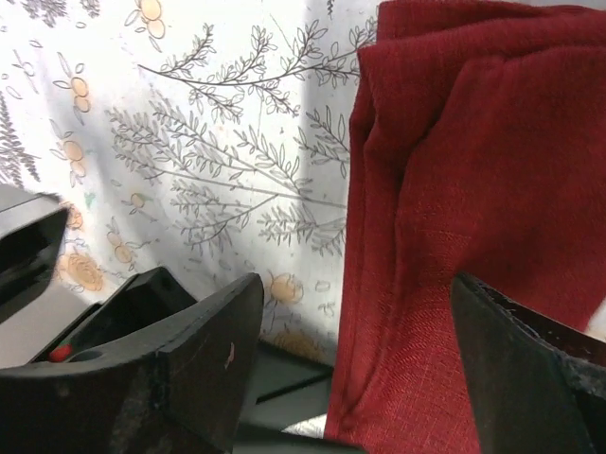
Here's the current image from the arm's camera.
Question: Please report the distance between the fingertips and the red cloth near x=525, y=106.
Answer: 8.1 centimeters

